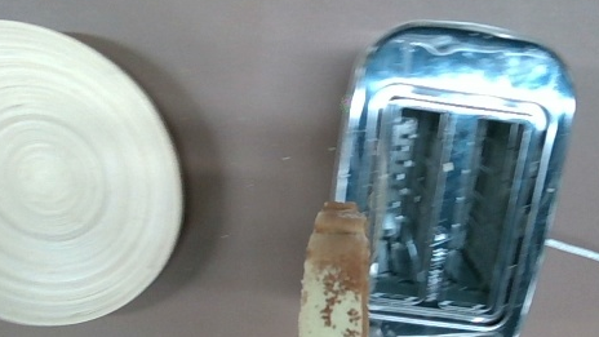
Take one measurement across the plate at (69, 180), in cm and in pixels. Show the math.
Physical span ≈ 28.8 cm
Edges: (67, 36), (67, 323)
Span in pixels = 323 - 36 = 287 px
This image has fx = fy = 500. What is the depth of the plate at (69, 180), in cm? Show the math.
Distance from the camera = focal length · physical span / span in pixels = 500 · 28.8 / 287 = 50.2 cm
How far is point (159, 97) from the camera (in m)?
0.503
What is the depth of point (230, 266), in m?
0.552
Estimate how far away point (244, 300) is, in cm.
56.3
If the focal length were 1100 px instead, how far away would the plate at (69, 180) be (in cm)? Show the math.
Distance from the camera = focal length · physical span / span in pixels = 1100 · 28.8 / 287 = 110.4 cm
